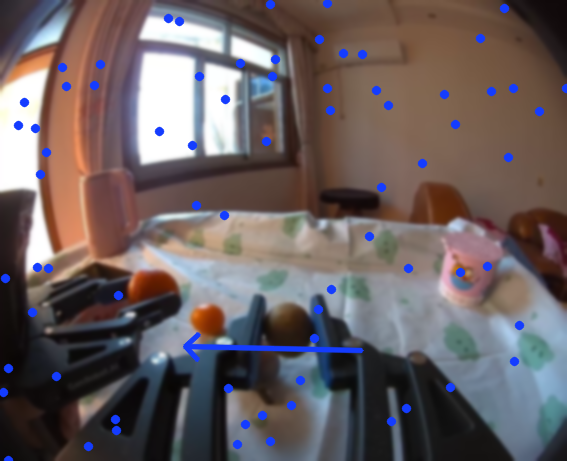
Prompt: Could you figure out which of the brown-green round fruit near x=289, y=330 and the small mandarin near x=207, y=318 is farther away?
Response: the small mandarin

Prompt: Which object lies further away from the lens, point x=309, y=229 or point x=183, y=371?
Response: point x=309, y=229

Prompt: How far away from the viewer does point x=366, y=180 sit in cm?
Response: around 226.1 cm

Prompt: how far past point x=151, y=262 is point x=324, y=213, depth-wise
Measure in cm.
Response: around 214.8 cm

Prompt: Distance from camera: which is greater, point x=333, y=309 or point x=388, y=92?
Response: point x=388, y=92

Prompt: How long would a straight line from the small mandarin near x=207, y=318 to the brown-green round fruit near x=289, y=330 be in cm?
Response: around 14.6 cm

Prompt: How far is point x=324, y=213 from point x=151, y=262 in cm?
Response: around 230.4 cm

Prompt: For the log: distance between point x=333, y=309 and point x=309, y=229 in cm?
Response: around 17.6 cm

